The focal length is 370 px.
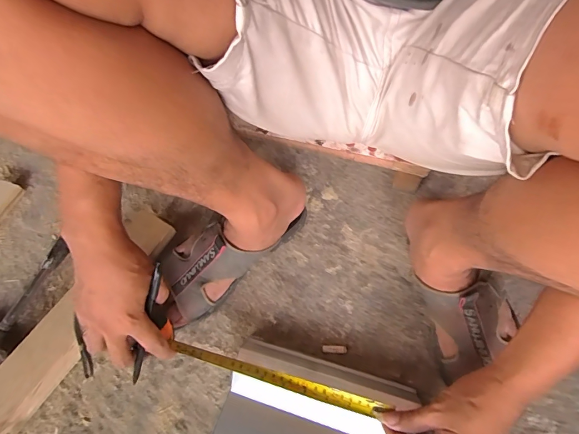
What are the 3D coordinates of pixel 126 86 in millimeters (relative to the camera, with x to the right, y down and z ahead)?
(-73, -59, 168)

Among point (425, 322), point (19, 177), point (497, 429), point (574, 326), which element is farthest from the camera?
point (19, 177)

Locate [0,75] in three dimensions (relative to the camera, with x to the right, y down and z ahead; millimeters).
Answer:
(-107, -53, 138)

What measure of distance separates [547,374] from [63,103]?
0.40 meters

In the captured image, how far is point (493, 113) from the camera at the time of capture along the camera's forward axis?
181mm

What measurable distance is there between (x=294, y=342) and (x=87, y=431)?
0.27m

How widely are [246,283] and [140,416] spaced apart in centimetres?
20.5

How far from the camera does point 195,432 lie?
1.437ft

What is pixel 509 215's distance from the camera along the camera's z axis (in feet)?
0.66

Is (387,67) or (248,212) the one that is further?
(248,212)

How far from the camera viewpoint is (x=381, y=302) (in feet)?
1.66

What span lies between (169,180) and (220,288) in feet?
0.81

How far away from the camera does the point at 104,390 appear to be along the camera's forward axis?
1.537 ft

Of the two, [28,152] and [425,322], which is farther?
[28,152]

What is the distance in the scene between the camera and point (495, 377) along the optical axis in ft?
1.15

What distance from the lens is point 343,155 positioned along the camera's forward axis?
50.1 centimetres

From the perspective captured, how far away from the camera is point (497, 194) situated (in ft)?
0.73

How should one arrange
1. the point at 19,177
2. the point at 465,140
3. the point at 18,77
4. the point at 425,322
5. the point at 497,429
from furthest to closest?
the point at 19,177 → the point at 425,322 → the point at 497,429 → the point at 465,140 → the point at 18,77

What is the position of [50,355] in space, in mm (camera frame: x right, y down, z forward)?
(-292, 170, 457)

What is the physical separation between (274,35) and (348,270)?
36.6 cm

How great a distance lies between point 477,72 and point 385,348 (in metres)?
0.38

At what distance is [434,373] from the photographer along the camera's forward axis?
45.8 cm

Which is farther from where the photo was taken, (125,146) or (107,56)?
(125,146)
